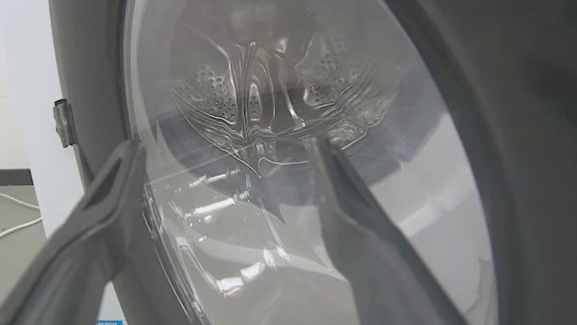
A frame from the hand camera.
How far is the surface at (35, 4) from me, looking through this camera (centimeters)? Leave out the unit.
35.1
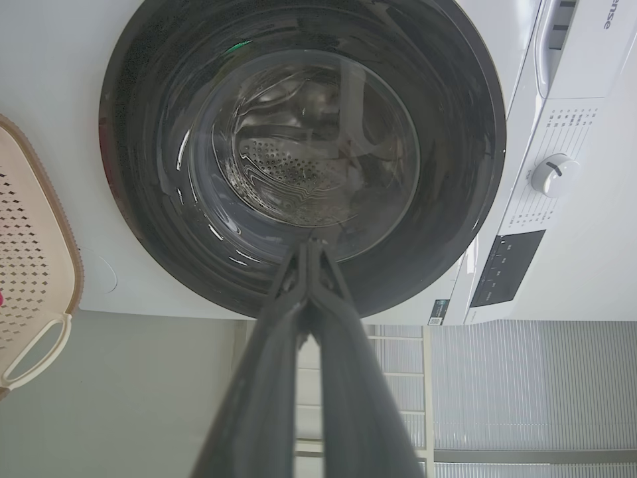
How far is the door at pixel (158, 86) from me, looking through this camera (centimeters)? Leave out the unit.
36.4
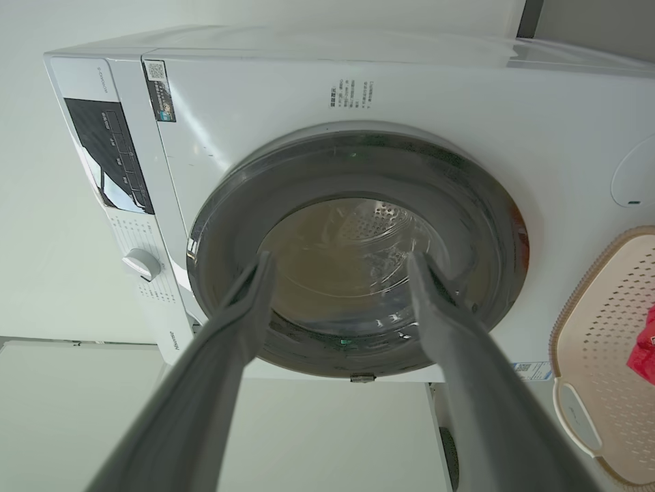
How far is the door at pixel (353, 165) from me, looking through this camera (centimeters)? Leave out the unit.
37.7
